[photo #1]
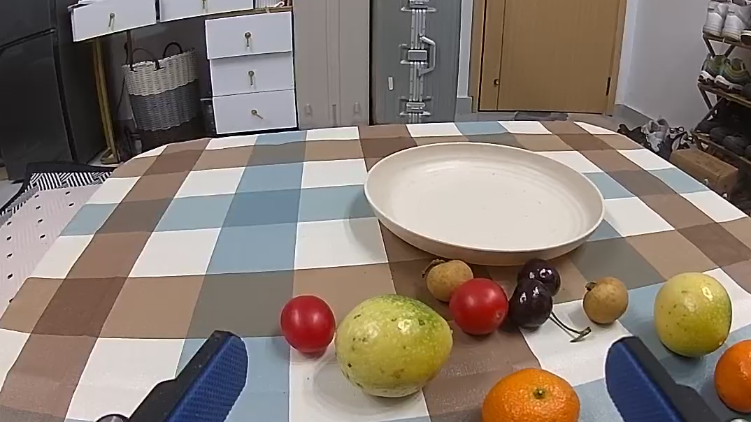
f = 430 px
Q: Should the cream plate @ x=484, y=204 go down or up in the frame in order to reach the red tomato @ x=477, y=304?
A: Down.
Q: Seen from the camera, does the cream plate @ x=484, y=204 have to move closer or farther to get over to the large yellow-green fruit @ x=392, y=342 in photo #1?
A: Closer.
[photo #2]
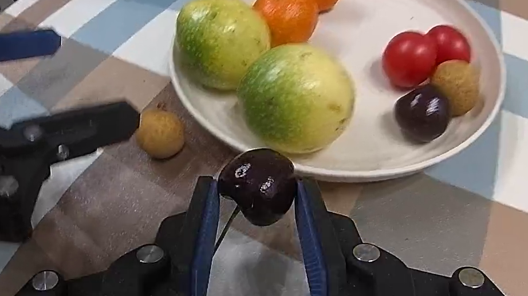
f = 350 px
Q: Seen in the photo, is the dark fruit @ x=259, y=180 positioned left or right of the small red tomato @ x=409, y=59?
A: Left.
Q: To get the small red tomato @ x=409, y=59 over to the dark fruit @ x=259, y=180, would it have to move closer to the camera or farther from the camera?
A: Closer.
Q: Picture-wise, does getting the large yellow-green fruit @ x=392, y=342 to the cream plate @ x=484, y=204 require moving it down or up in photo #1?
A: Up.
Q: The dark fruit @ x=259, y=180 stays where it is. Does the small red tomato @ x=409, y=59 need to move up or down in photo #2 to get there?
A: Down.
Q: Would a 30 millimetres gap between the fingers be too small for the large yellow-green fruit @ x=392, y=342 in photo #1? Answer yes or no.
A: Yes.
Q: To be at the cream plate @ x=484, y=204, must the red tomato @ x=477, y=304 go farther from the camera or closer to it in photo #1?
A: Farther.
